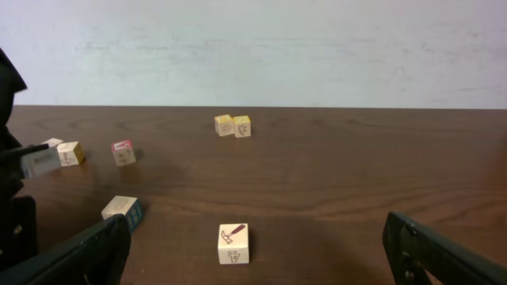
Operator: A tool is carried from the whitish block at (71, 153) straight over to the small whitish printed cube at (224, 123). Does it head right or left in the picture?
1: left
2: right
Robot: 2
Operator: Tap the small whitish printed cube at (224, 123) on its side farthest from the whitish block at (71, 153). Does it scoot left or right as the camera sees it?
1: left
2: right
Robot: 1
